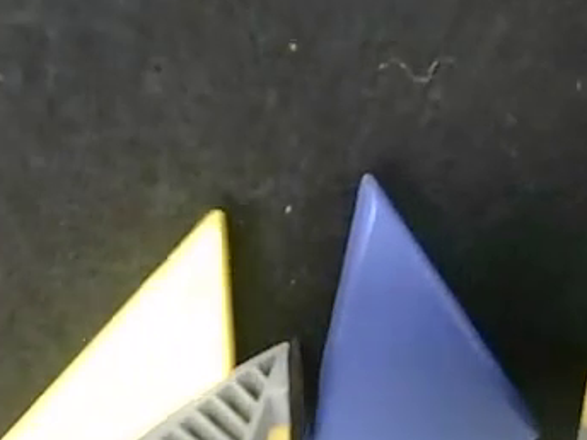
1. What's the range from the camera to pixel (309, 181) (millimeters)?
approx. 108 mm
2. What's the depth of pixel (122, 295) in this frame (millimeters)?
approx. 112 mm
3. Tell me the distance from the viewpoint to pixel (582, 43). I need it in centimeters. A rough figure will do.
approx. 10 cm
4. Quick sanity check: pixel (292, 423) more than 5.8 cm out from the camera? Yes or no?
yes
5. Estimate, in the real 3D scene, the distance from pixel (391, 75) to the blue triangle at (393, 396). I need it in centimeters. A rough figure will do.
approx. 4 cm
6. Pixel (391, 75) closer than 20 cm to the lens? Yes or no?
yes
